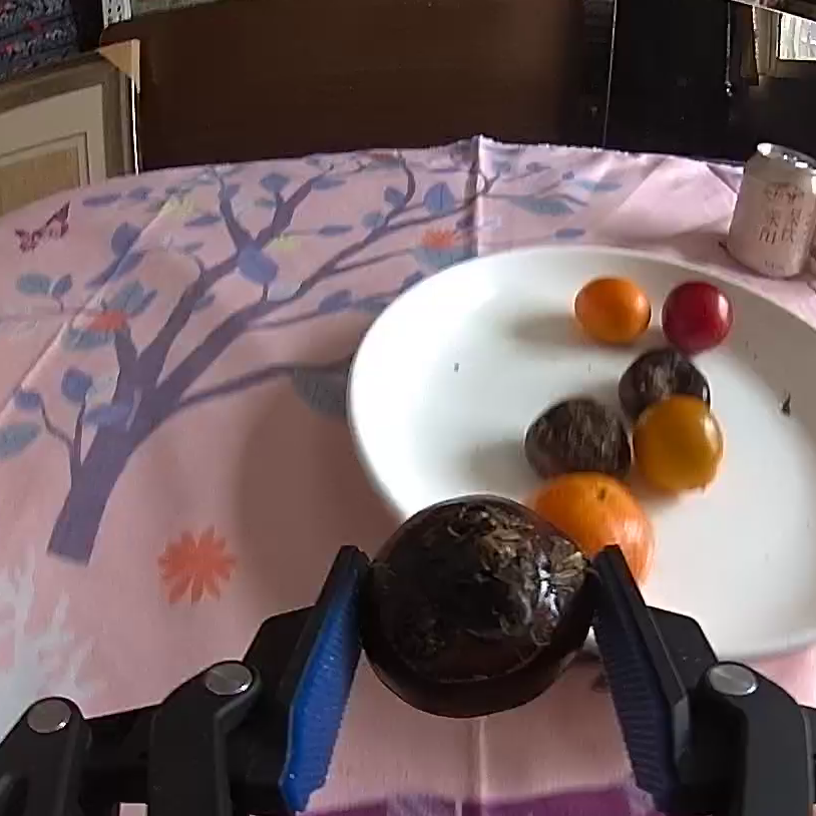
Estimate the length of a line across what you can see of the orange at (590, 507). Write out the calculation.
True size ≈ 4.0 cm
Endpoints: (555, 477), (651, 559)
Size in the image = √((651 − 555)² + (559 − 477)²) = 126 px
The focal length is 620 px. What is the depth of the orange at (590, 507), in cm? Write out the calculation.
Depth = focal length × true size / size in the image = 620 × 4.0 / 126 = 19.7 cm
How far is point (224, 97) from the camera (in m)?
0.936
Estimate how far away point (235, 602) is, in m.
0.202
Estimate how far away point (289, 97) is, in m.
0.963
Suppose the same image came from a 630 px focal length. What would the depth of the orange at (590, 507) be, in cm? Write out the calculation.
Depth = focal length × true size / size in the image = 630 × 4.0 / 126 = 20.0 cm
